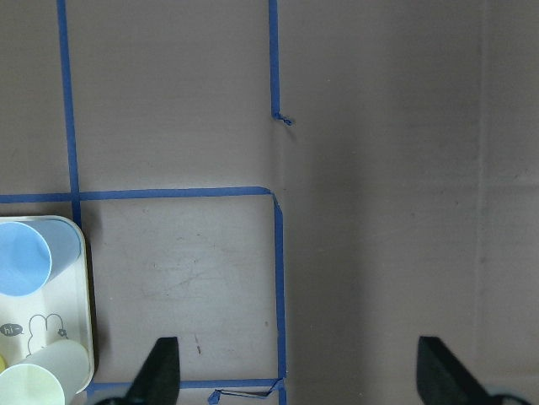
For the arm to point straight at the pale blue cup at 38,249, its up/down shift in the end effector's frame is 0.03 m down.
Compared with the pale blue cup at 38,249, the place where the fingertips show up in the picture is lower.
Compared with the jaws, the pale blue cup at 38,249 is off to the left.
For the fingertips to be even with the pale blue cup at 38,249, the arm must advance 0.30 m.
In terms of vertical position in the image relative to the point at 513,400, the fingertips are further up.
